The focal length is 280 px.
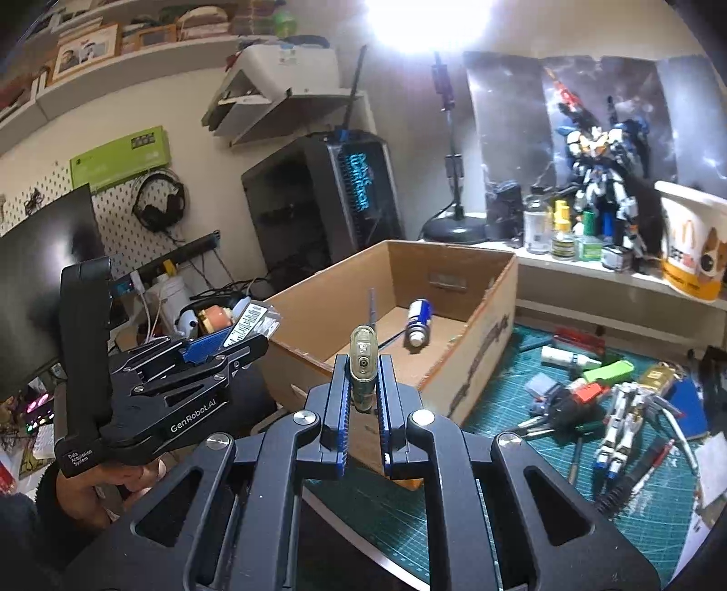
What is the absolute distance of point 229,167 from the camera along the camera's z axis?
0.886 meters

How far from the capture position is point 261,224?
33.98 inches

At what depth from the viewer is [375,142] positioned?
581 millimetres

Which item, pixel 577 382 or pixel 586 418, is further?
pixel 577 382

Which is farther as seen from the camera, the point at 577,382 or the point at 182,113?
the point at 182,113

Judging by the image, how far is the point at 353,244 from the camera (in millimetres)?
587

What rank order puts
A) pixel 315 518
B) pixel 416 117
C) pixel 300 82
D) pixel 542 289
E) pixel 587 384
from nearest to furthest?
1. pixel 315 518
2. pixel 587 384
3. pixel 542 289
4. pixel 300 82
5. pixel 416 117

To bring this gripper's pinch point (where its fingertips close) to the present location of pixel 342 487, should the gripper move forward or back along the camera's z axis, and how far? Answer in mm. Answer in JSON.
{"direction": "forward", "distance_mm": 130}

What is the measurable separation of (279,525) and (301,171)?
645mm

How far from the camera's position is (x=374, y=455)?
25.0 cm

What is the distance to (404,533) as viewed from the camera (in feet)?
0.643

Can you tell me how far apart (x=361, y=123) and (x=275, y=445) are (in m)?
0.770

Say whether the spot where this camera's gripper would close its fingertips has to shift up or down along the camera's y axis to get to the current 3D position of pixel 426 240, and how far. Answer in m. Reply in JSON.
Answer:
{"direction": "up", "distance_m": 0.144}

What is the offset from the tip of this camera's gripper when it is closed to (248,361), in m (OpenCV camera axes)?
(-0.084, 0.014, 0.062)

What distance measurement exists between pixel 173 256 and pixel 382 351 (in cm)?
76.8

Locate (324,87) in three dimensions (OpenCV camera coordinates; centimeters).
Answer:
(-9.1, -51.0, 55.6)

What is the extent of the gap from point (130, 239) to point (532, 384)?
3.721 ft

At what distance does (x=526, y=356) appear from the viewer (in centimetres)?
38.8

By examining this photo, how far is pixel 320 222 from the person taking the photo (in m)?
0.623

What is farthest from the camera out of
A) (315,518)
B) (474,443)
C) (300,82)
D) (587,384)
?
(300,82)

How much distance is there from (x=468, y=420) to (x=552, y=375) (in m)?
0.156

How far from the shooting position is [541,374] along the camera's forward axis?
0.333 m

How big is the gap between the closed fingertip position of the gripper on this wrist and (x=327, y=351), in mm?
364

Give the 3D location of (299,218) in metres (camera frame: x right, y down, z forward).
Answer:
(-0.155, -0.188, 0.681)

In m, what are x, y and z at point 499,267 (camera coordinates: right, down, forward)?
(0.227, -0.042, 0.421)

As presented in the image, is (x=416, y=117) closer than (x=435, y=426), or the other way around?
(x=435, y=426)

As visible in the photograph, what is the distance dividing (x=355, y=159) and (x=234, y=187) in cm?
60.2
